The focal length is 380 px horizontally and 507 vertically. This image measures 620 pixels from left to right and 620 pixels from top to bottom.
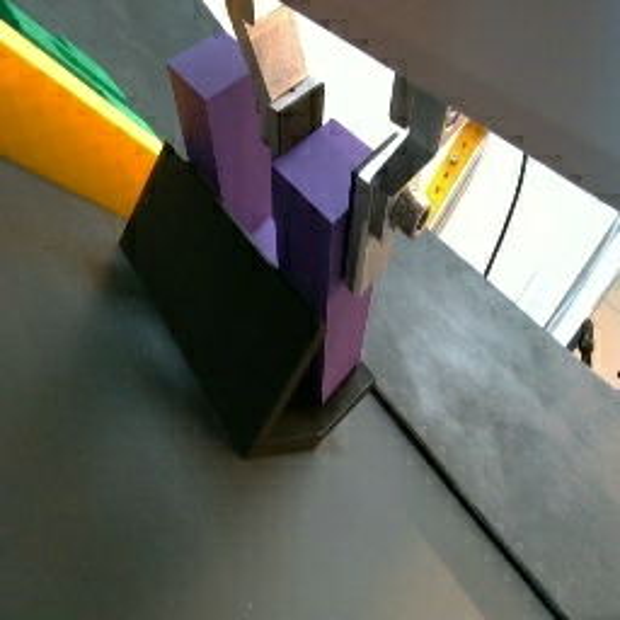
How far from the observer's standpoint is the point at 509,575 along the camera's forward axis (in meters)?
0.27

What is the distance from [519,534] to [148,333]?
0.30 metres

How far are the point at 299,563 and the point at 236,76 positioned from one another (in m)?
0.14

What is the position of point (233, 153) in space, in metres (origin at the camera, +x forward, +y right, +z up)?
(0.172, -0.031, 0.054)

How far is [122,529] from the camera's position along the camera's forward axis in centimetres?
8.8

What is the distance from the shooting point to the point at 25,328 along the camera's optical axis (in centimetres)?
11.1

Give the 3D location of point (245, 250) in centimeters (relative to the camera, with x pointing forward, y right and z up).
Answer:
(15.6, -2.3, 1.9)

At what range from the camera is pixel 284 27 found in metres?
0.12

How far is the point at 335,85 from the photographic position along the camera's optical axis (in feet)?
2.19

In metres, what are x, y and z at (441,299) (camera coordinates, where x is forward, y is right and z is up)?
(0.427, 0.157, 0.011)

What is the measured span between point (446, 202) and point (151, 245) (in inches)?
18.95

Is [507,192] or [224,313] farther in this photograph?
[507,192]

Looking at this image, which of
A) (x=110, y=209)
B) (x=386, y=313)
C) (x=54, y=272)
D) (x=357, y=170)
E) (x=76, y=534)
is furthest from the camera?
(x=386, y=313)

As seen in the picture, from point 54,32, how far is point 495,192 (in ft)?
1.82

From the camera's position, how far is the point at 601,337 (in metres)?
1.82

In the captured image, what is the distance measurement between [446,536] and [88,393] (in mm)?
217

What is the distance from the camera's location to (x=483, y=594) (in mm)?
211

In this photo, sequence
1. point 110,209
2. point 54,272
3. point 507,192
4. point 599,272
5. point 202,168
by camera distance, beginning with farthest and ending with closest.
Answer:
point 507,192, point 599,272, point 110,209, point 202,168, point 54,272

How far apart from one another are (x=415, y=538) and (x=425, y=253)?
31.6 centimetres

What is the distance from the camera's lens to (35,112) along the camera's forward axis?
177 mm

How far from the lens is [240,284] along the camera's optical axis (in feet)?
0.51

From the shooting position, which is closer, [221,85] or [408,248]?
[221,85]

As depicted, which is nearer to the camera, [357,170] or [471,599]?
[357,170]
